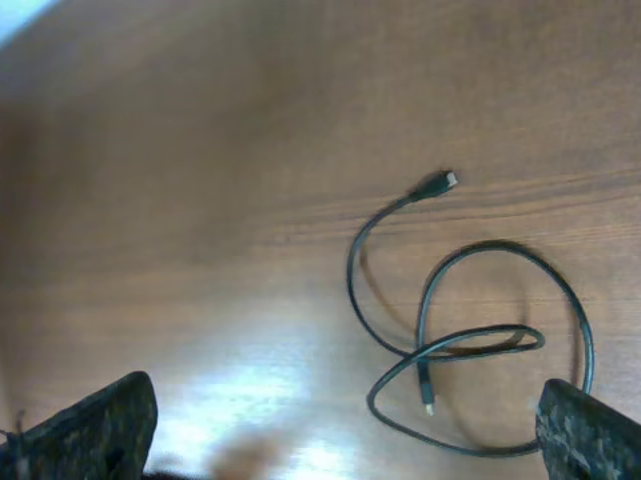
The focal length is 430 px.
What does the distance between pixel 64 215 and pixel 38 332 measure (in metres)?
0.253

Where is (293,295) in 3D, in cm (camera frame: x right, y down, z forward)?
(-2.9, 6.1, 48.2)

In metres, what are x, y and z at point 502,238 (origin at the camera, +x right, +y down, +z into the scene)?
(0.152, -0.002, 0.351)

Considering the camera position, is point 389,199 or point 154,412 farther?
point 389,199

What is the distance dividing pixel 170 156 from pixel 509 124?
41.7cm

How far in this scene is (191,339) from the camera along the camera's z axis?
1.927 feet

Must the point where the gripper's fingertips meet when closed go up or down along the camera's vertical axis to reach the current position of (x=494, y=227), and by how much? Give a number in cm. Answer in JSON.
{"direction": "up", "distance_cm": 4.5}

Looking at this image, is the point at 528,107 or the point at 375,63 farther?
the point at 375,63

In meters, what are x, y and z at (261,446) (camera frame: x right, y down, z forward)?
(-0.072, 0.253, 0.536)

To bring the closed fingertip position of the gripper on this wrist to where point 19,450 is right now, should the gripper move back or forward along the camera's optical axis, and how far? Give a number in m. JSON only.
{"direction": "back", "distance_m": 0.031}

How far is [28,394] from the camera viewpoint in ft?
2.875

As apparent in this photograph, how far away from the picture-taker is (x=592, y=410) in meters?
0.073

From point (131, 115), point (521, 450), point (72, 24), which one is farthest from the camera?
point (72, 24)

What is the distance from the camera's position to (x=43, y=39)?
0.711 meters

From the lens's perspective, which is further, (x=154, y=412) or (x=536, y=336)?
(x=536, y=336)

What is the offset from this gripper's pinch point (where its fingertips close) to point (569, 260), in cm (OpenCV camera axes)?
(18.8, -1.9, 23.0)

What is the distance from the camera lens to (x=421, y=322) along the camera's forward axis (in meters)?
0.398

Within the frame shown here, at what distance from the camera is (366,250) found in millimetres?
425

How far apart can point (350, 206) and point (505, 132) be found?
158mm

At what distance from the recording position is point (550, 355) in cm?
34.0

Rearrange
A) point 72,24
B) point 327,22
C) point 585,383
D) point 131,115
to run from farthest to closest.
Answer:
point 72,24 → point 131,115 → point 327,22 → point 585,383

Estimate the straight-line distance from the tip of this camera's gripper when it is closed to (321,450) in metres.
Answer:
0.438

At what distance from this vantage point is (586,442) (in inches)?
2.88

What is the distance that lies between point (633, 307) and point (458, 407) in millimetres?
170

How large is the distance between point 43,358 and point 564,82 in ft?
3.030

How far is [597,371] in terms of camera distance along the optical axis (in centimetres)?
32.2

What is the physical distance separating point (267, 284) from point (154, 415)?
0.406m
